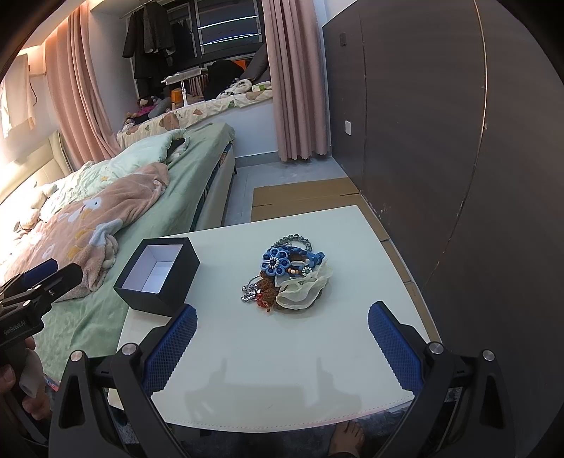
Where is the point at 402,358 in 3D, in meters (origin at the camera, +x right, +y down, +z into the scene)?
(0.048, 0.046, 0.067)

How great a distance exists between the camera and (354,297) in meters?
0.280

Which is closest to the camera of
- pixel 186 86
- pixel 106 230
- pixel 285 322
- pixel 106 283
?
pixel 285 322

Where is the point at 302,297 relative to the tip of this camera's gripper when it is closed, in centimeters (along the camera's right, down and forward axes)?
(2.4, 3.3, 13.3)

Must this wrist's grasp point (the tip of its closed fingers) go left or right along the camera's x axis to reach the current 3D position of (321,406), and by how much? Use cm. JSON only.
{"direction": "right", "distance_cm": 4.1}

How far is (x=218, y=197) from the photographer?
3.461ft

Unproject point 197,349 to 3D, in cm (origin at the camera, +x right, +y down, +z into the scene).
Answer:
(-11.2, 14.4, 24.7)

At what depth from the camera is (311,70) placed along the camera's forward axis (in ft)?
4.059

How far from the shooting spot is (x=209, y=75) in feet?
4.963

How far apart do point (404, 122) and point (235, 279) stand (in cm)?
82.5

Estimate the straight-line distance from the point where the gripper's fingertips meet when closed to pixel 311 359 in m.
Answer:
0.145

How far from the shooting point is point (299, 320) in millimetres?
269

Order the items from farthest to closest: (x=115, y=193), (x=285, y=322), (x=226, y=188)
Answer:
1. (x=226, y=188)
2. (x=115, y=193)
3. (x=285, y=322)

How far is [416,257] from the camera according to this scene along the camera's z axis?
75.8cm

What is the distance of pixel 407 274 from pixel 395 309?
675mm

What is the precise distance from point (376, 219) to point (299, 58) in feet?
4.131

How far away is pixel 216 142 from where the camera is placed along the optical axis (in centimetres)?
112.4

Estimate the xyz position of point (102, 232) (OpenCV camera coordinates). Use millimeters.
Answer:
(-442, -22, 399)

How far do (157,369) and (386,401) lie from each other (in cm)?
23.0

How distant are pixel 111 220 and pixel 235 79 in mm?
1978

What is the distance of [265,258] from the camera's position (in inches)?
11.95

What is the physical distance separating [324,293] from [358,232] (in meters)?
0.143

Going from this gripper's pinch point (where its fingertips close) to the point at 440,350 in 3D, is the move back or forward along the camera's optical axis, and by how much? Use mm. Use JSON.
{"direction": "back", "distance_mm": 71}

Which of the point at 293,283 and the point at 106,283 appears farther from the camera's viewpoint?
the point at 106,283

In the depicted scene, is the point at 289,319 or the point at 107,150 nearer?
the point at 289,319

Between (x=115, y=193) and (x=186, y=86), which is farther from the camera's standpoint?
(x=186, y=86)

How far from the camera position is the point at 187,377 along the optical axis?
217 millimetres
